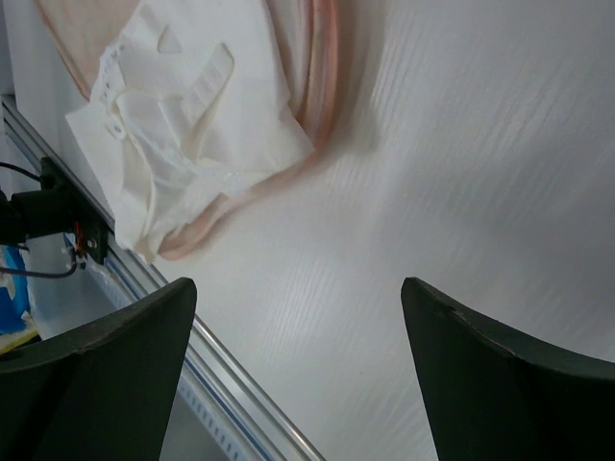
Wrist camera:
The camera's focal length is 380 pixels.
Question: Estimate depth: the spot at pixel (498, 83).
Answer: 15.4 centimeters from the camera.

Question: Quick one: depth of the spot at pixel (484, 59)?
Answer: Roughly 15.5 centimeters.

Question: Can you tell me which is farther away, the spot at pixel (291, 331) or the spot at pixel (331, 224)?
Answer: The spot at pixel (291, 331) is farther.

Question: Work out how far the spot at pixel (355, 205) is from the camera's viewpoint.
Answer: It's 21.6 centimeters away.

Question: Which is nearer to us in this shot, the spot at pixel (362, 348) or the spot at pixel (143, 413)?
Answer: Looks like the spot at pixel (143, 413).

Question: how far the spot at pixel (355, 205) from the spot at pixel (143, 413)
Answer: About 15.1 centimeters, straight-line.

